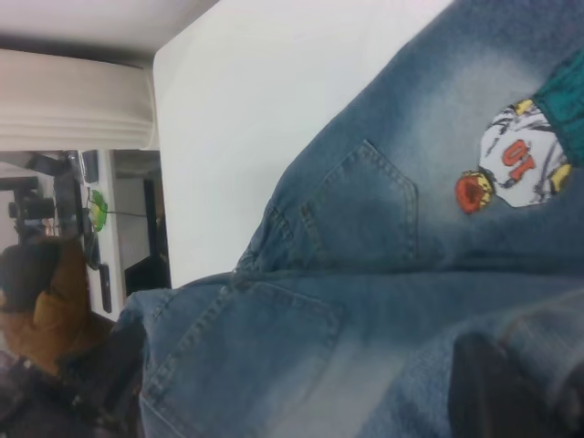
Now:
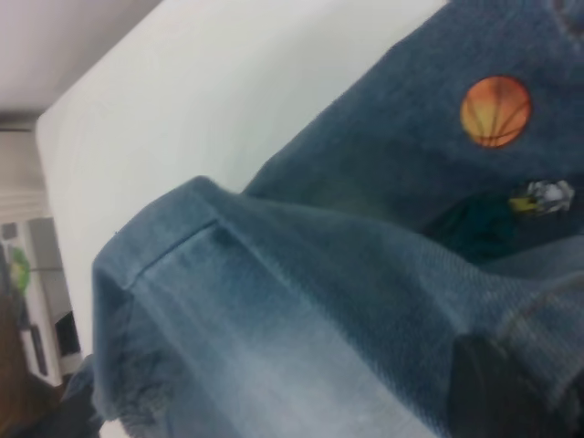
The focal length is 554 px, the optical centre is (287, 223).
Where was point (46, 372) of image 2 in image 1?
[111, 310]
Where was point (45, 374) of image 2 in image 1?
[108, 311]
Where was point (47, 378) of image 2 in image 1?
[110, 314]
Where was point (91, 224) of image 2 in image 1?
[198, 145]
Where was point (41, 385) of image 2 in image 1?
[101, 324]
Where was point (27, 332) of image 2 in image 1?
[96, 271]
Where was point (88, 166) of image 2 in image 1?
[204, 89]
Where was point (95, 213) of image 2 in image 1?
[204, 133]
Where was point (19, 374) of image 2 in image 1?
[81, 312]
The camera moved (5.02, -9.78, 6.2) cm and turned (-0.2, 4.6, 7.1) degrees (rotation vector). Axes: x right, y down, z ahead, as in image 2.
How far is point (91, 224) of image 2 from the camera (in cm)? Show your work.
Same point in image 1: (198, 145)
Lens distortion: small
Corrected for the turn = (198, 145) rotated by (0.2, -4.6, -7.1) degrees = (142, 156)
Shift in y = 156 - 224 = -68 px
Pixels from centre = 156 - 223 = -67 px
Depth = (focal length · move down - pixels from centre · move ahead) / shift = (554 · (-9.78) - (-67) · 6.2) / (-68) = (-5418.12 - (-415.4)) / (-68) = -5002.72 / (-68) = 73.6 cm
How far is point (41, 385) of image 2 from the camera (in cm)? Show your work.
Same point in image 1: (101, 324)
Lens distortion: small
Corrected for the turn = (101, 324) rotated by (0.2, -4.6, -7.1) degrees = (65, 351)
Shift in y = 351 - 385 = -34 px
Pixels from centre = 351 - 223 = 128 px
Depth = (focal length · move down - pixels from centre · move ahead) / shift = (554 · (-9.78) - 128 · 6.2) / (-34) = (-5418.12 - 793.6) / (-34) = -6211.72 / (-34) = 182.7 cm
